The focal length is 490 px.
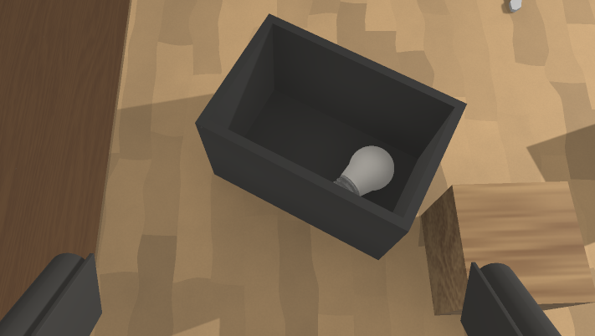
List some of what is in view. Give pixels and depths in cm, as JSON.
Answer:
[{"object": "block", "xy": [510, 237], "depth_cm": 19.9}, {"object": "bin", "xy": [321, 131], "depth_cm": 26.4}, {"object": "bulb", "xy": [367, 170], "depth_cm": 23.5}]

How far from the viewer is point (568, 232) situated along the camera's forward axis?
0.20 m

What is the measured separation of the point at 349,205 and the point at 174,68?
14.4cm

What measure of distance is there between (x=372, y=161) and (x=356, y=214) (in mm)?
44

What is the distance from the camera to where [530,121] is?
273mm

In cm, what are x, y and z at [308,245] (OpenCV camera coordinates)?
(0.5, 3.9, 24.5)

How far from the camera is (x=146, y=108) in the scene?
0.27 metres

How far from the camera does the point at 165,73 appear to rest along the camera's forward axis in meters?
0.28

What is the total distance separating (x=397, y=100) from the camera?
222 millimetres

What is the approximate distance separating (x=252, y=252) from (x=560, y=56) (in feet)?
0.70

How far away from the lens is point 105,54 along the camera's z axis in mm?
1019

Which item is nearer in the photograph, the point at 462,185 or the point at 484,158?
the point at 462,185

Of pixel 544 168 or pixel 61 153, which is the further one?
pixel 61 153

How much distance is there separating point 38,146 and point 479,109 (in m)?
0.90

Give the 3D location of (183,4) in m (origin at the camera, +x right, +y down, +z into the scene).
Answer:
(-0.069, -0.099, 0.294)

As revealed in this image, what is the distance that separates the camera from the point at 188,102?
27.1 cm

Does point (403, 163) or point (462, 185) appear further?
point (403, 163)

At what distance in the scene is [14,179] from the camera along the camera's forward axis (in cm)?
91.7
